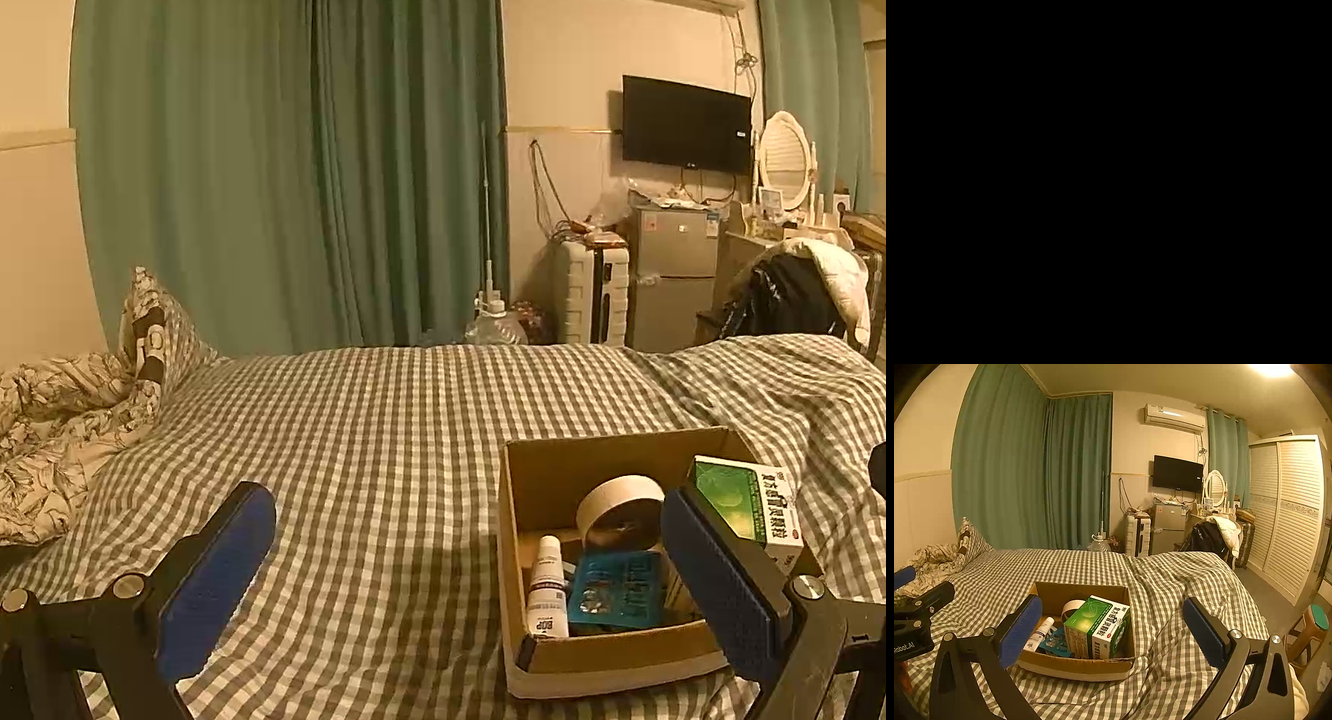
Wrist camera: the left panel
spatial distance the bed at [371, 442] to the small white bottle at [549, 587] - 317 mm
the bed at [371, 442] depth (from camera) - 574 mm
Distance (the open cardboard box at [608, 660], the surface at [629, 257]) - 1926 mm
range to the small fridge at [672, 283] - 1860 mm
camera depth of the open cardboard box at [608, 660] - 223 mm
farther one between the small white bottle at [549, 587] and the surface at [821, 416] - the surface at [821, 416]
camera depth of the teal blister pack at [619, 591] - 304 mm
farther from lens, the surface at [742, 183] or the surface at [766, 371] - the surface at [742, 183]
